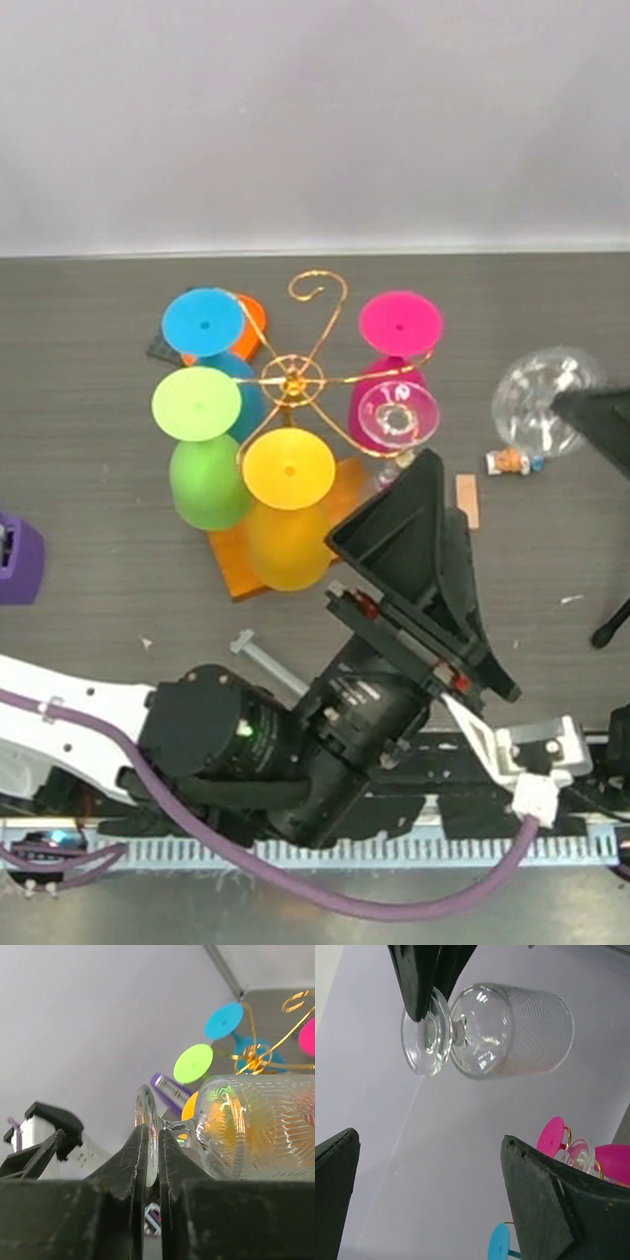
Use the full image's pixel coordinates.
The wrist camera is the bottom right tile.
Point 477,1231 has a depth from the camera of 89 cm.
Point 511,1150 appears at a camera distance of 13 cm.
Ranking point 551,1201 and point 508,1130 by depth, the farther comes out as point 508,1130.
